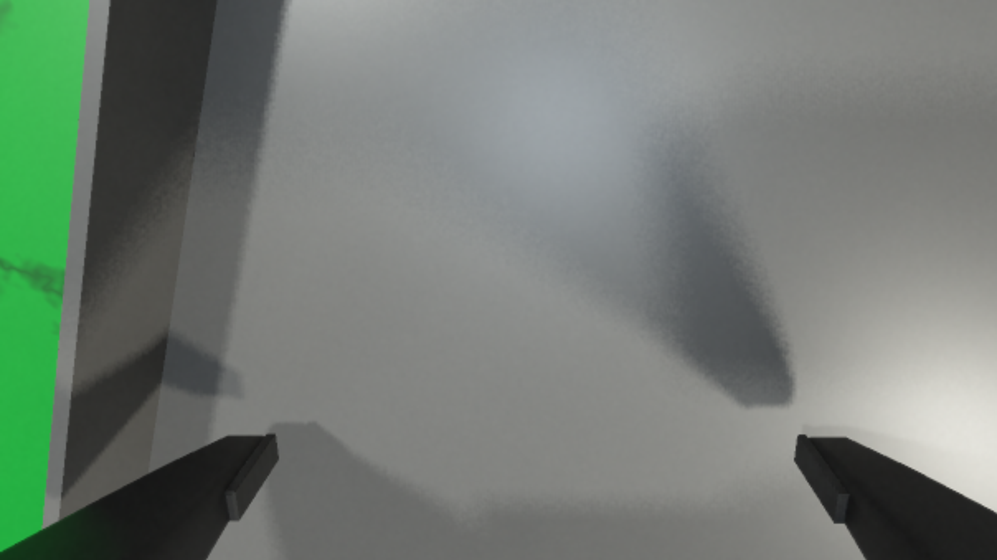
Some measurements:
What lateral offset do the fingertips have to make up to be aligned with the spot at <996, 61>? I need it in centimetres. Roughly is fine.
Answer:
Something like 7 cm to the right.
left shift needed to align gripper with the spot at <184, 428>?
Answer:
Yes
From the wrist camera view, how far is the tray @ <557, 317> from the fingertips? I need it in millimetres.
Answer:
That's about 22 mm.
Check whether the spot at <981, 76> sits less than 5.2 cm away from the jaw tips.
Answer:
No
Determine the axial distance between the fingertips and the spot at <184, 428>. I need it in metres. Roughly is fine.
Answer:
Roughly 0.01 m ahead of the tips.
